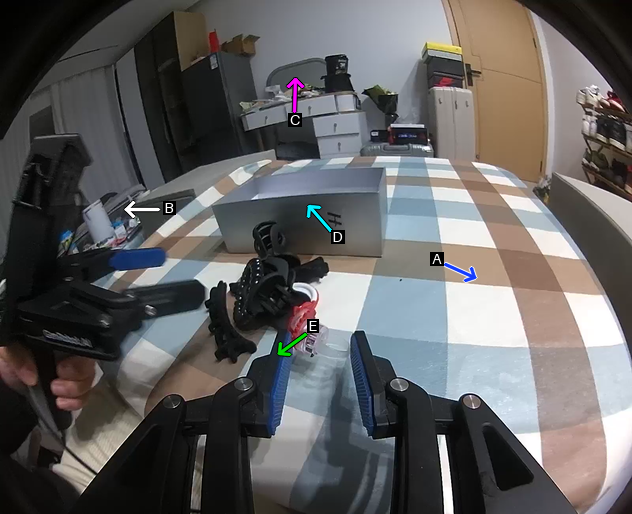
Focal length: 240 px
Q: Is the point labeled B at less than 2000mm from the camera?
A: Yes
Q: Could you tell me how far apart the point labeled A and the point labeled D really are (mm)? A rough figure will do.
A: 160mm
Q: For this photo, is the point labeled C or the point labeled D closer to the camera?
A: The point labeled D
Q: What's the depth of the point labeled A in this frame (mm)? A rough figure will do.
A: 181mm
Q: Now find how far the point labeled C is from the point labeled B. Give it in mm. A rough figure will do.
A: 1756mm
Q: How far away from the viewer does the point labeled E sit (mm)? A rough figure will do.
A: 97mm
